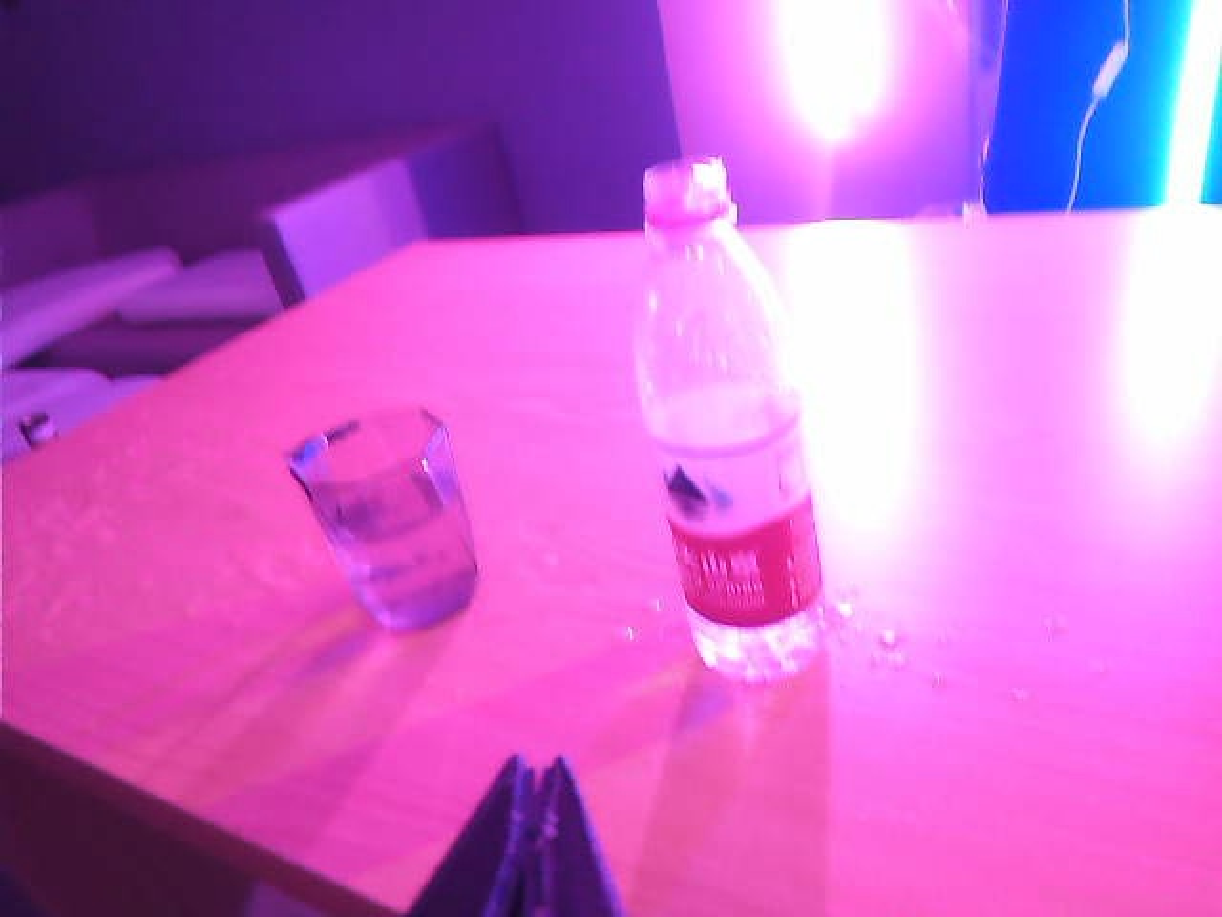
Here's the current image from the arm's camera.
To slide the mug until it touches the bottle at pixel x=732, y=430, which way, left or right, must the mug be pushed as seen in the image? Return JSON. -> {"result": "right"}
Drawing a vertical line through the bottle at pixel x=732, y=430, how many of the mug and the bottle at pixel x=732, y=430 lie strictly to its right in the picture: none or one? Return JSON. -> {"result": "none"}
